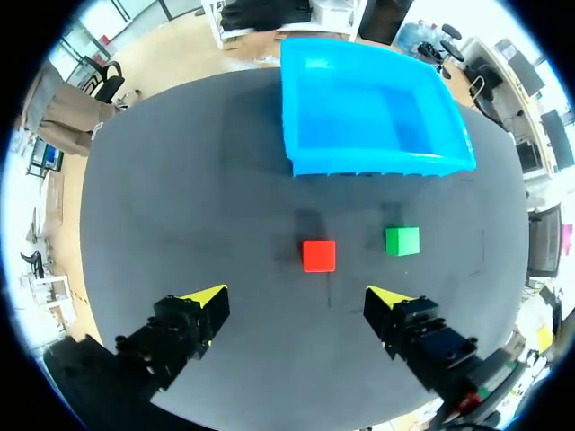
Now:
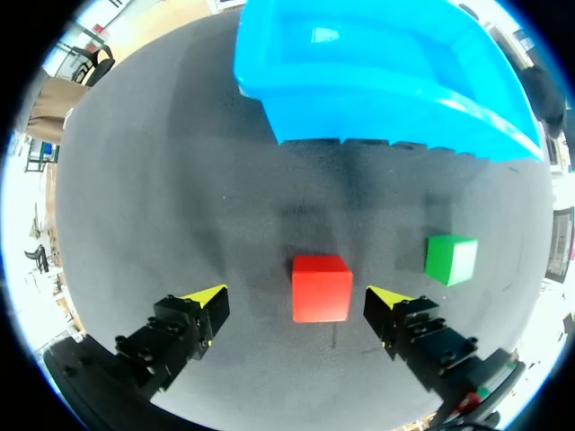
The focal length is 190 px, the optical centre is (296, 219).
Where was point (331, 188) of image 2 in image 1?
[322, 200]
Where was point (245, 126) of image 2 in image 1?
[273, 164]
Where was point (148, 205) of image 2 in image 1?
[203, 208]
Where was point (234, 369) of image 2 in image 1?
[256, 332]
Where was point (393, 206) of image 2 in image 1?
[359, 210]
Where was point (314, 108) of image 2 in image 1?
[315, 161]
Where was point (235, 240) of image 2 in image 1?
[267, 230]
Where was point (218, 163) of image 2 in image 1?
[257, 185]
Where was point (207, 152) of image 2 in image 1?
[249, 178]
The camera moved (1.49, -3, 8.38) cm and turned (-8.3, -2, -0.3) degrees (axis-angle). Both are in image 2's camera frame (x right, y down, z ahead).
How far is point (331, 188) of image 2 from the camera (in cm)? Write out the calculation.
In image 1: (322, 200)
Lens distortion: small
Corrected for the turn = (322, 200) rotated by (8.3, 2, 0.3) degrees = (330, 172)
Disparity in y = 172 - 188 = -16 px
Pixels from centre = 172 - 219 = -47 px
Depth = (focal length * move down - pixels from centre * move ahead) / disparity = (190 * (-3) - (-47) * 8.38) / (-16) = (-570 - (-393.86)) / (-16) = -176.14 / (-16) = 11.0 cm
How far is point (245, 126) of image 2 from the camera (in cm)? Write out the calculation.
In image 1: (273, 164)
Lens distortion: too large to triangulate
Estimated depth: about 10.8 cm
